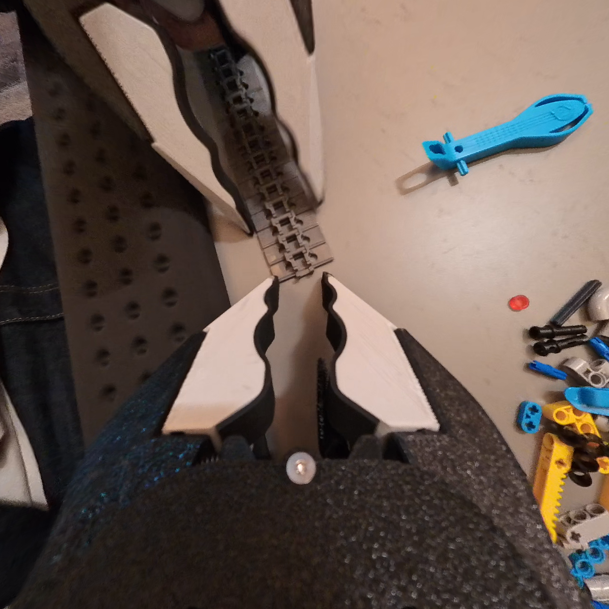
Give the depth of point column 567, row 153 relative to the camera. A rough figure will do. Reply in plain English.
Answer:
15 cm.
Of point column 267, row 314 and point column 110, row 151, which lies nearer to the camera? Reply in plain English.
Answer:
Point column 267, row 314, it seems.
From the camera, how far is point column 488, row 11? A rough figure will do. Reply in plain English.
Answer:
About 16 cm.
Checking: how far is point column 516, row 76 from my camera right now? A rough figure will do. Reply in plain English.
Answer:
Looks like 16 cm.
